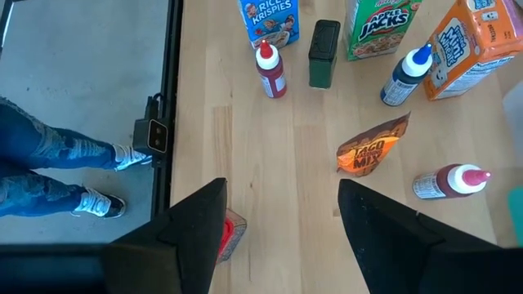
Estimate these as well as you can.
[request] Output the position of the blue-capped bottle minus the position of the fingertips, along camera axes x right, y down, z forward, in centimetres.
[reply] (15.8, -10.2, 18.4)
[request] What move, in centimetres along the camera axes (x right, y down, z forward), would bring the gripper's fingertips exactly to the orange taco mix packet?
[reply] (10.5, -1.0, 19.0)
